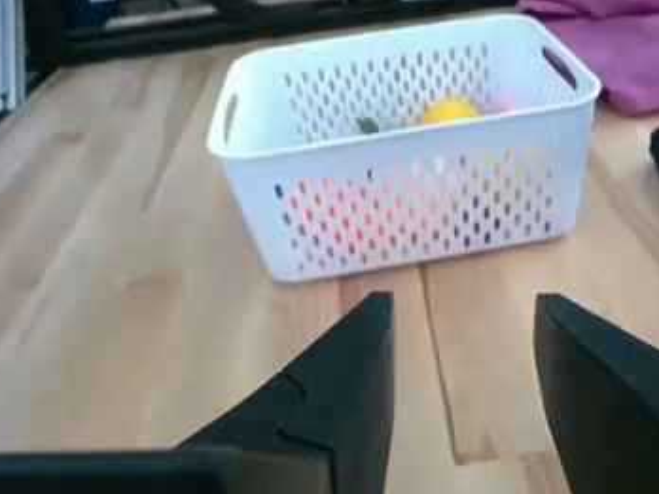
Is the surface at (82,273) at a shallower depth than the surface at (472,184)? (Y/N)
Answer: N
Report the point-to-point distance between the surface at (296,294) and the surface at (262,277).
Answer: 2.8 cm
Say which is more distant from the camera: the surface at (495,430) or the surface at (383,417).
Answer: The surface at (495,430)
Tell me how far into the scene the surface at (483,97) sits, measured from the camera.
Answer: 41.4 cm
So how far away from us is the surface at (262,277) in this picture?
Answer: 35.5 cm
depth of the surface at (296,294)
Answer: 33.6 cm
